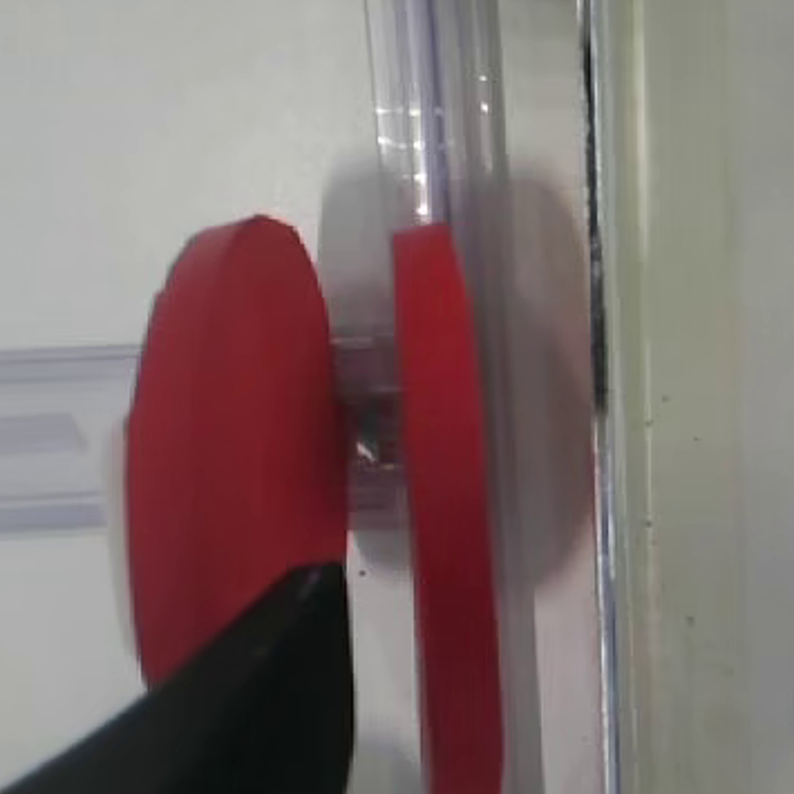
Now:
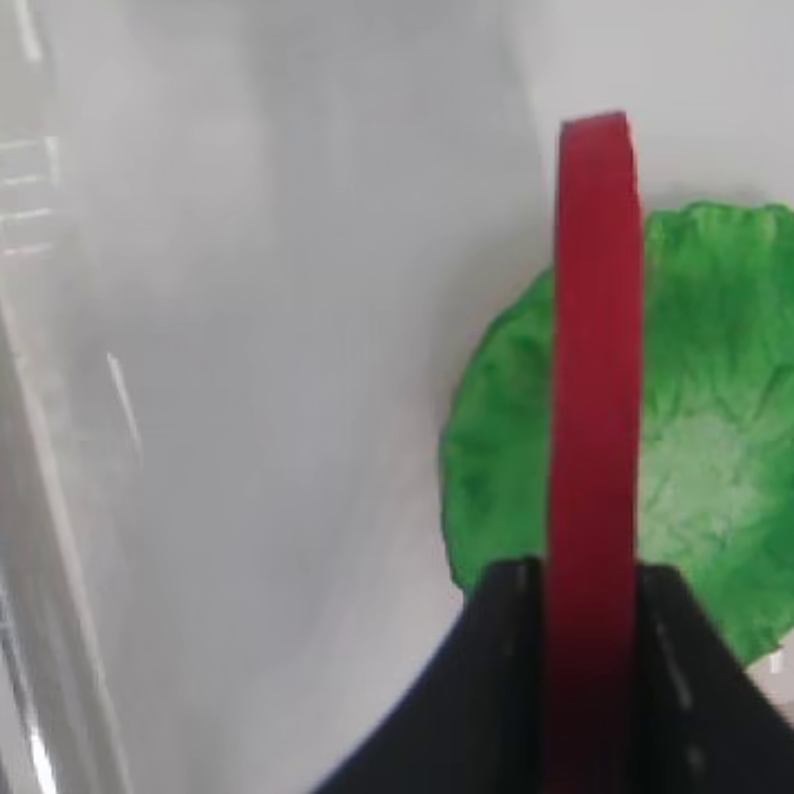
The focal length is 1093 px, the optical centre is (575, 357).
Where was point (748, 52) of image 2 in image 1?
out of view
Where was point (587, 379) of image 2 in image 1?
moved
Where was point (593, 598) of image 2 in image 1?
moved
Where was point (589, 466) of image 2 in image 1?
moved
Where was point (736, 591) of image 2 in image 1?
out of view
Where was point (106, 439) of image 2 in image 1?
[711, 617]
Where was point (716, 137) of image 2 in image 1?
out of view
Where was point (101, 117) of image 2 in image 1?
[778, 292]
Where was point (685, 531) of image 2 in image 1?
out of view
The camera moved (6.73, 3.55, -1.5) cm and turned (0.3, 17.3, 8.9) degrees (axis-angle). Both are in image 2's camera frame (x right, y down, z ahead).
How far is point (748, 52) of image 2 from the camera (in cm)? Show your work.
In image 1: out of view, so can't triangulate
Depth by eye ≈ 25.9 cm
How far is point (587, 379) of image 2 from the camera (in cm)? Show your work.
In image 1: it moved, so can't triangulate
Depth by eye ≈ 10.0 cm
